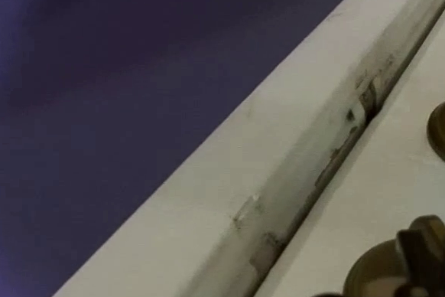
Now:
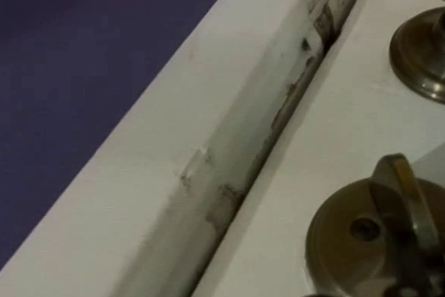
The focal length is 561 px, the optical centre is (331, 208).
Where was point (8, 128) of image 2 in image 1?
[72, 164]
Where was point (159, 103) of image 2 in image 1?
[217, 153]
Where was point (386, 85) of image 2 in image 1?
[422, 156]
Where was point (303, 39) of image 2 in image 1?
[349, 110]
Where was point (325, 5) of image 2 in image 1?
[370, 82]
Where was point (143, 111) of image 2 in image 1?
[202, 158]
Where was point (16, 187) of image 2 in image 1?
[75, 217]
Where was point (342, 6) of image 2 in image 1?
[385, 85]
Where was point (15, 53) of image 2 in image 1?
[85, 99]
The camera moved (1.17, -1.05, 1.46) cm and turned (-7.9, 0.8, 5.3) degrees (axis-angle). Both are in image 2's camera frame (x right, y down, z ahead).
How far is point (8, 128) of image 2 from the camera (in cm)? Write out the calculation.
In image 1: (72, 164)
Lens distortion: small
Without the rotation = (72, 164) rotated by (7.9, -0.8, -5.3) degrees = (51, 110)
Shift in x = 51 − 8 = 43 px
Pixels from centre = 51 − 331 = -280 px
Depth = (focal length × move right − pixels from centre × move ahead) / shift = (561 × 1.17 − (-280) × 1.46) / 43 = (656.37 − (-408.8)) / 43 = 1065.17 / 43 = 24.8 cm
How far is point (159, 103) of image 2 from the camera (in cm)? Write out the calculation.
In image 1: (217, 153)
Lens distortion: small
Without the rotation = (217, 153) rotated by (7.9, -0.8, -5.3) degrees = (198, 85)
Shift in x = 198 − 159 = 39 px
Pixels from centre = 198 − 331 = -133 px
Depth = (focal length × move right − pixels from centre × move ahead) / shift = (561 × 1.17 − (-133) × 1.46) / 39 = (656.37 − (-194.18)) / 39 = 850.55 / 39 = 21.8 cm
